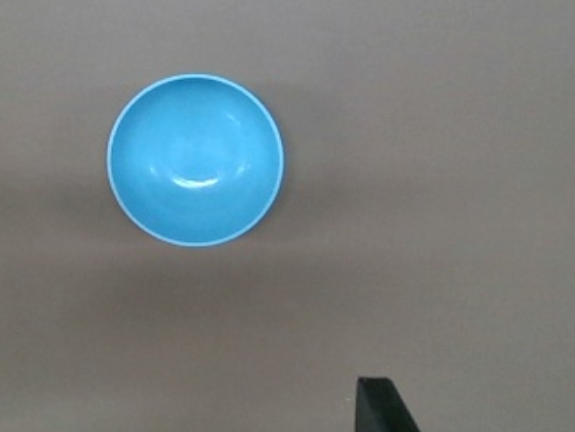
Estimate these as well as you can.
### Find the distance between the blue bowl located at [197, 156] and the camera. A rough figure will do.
The camera is 56 centimetres from the blue bowl located at [197, 156].

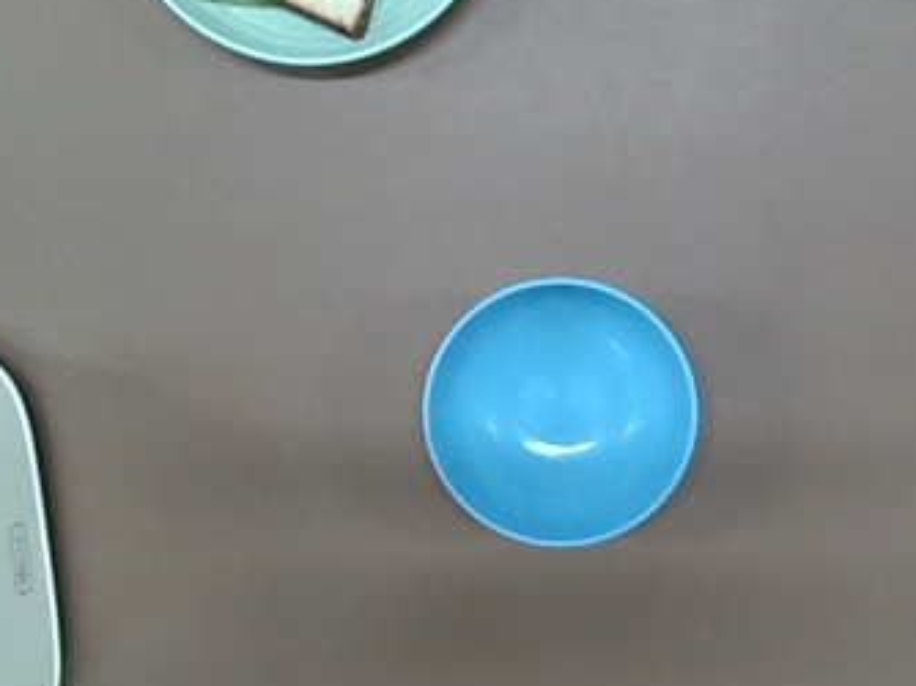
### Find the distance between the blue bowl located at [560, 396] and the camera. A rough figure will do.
The camera is 56 centimetres from the blue bowl located at [560, 396].

